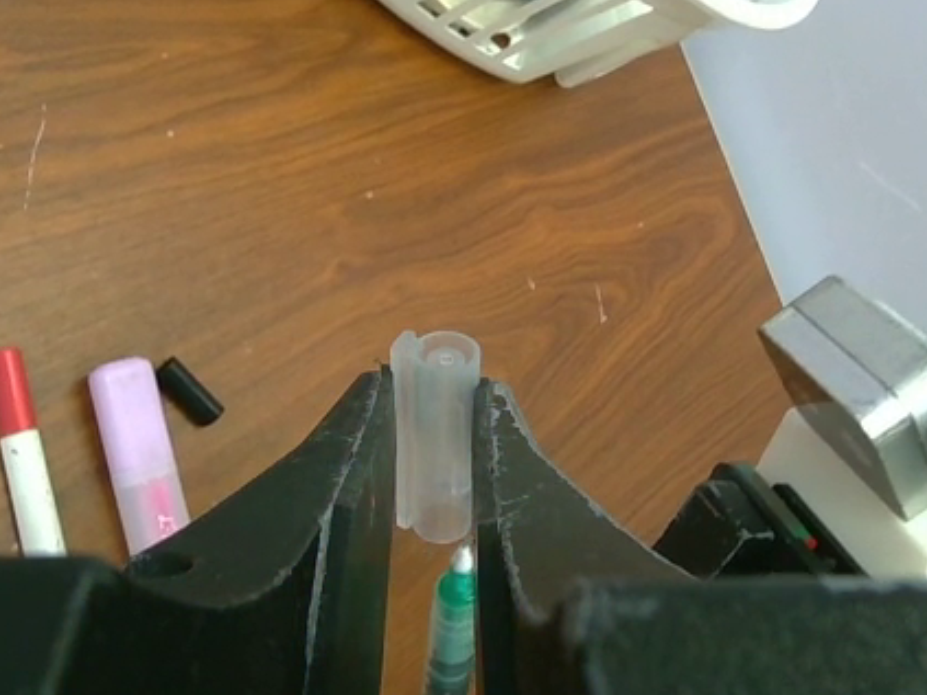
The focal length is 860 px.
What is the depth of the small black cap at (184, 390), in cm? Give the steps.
Physical size ~ 3.3 cm
Edges: (157, 363), (216, 422)
Size in pixels = sqrt((216 - 157)**2 + (422 - 363)**2) = 83 px
Depth = focal length * physical size / size in pixels = 860 * 3.3 / 83 = 34.2 cm
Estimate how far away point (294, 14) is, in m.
0.438
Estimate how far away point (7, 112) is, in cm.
33.0
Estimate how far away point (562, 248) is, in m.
0.536
